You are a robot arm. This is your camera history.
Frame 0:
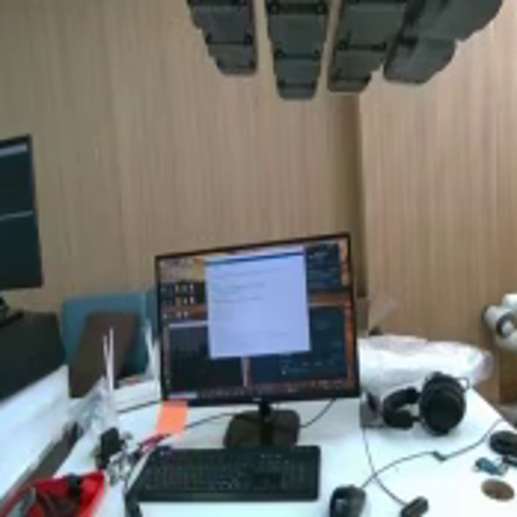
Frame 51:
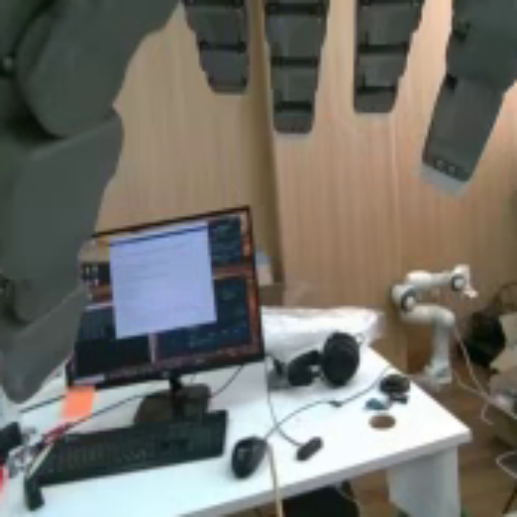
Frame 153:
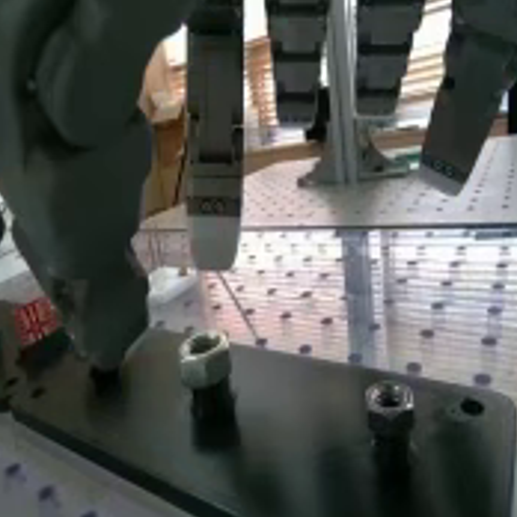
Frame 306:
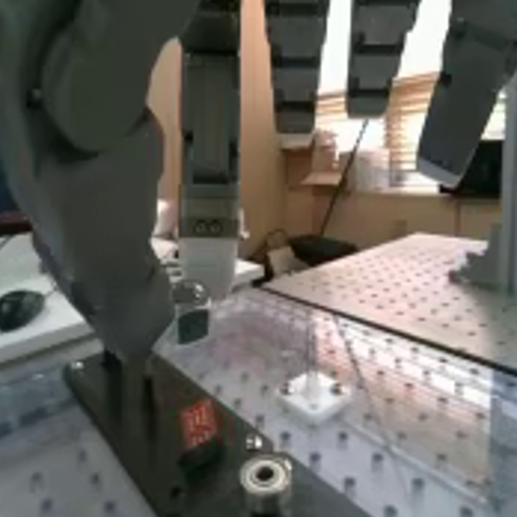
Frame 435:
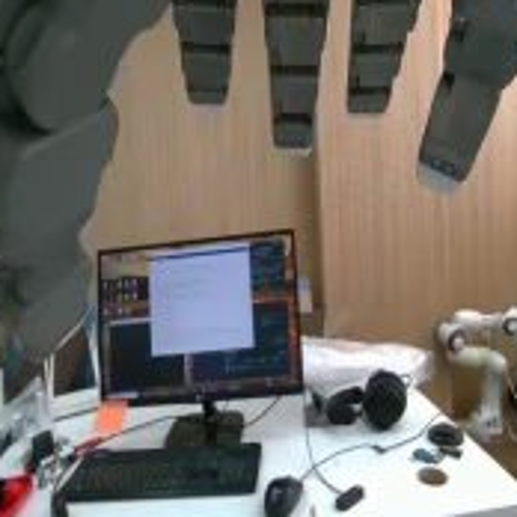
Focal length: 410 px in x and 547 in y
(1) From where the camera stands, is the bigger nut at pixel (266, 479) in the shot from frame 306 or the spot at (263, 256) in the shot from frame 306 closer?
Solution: The bigger nut at pixel (266, 479) in the shot from frame 306.
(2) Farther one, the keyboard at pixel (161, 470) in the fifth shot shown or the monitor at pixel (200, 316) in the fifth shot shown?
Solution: The monitor.
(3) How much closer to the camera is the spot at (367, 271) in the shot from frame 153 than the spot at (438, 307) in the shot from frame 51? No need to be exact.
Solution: 2.3 meters.
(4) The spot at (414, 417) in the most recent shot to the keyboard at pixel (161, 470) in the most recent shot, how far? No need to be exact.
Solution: About 0.6 meters.
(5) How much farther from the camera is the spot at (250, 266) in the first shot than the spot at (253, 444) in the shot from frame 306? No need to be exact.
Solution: 0.9 meters.
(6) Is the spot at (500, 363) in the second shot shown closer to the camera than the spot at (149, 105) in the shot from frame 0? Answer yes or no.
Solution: Yes.
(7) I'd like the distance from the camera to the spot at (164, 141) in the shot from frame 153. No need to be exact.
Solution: About 3.4 meters.
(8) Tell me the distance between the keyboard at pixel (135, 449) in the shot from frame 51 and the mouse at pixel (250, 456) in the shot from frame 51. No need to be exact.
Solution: About 0.3 meters.
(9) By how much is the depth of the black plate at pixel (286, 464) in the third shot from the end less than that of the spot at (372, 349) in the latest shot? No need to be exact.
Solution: 1.1 meters.
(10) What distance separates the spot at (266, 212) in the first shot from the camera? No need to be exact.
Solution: About 2.7 meters.
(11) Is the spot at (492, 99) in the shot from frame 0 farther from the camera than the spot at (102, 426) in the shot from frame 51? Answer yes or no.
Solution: Yes.
